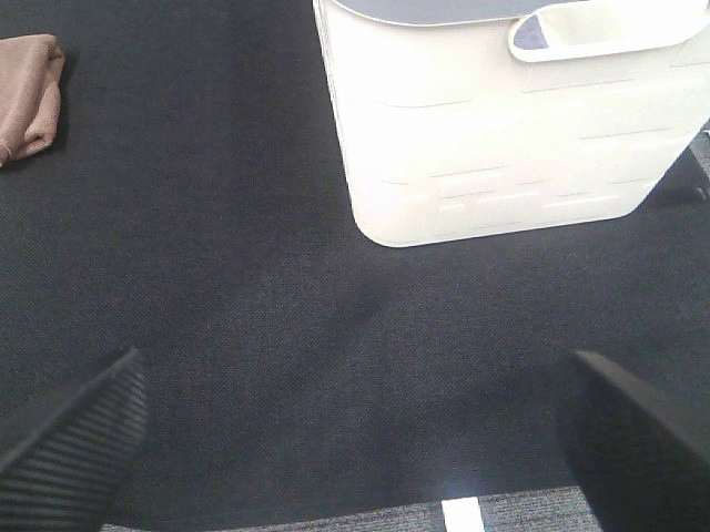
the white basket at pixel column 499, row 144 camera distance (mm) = 307
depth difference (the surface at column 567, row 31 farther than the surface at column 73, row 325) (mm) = 64
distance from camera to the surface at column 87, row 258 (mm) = 397
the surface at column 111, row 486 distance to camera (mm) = 92
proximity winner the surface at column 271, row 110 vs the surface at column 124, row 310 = surface at column 124, row 310
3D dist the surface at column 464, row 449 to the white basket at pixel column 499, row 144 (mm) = 177
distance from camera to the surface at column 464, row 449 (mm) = 327
